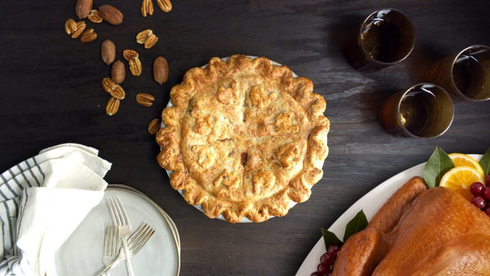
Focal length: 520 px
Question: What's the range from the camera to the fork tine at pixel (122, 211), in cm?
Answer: approximately 76 cm

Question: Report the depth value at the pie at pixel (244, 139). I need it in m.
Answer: approximately 0.76 m

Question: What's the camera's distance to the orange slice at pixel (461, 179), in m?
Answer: approximately 0.77 m

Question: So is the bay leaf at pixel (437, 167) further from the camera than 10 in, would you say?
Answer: yes

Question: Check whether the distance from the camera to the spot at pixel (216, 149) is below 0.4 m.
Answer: no

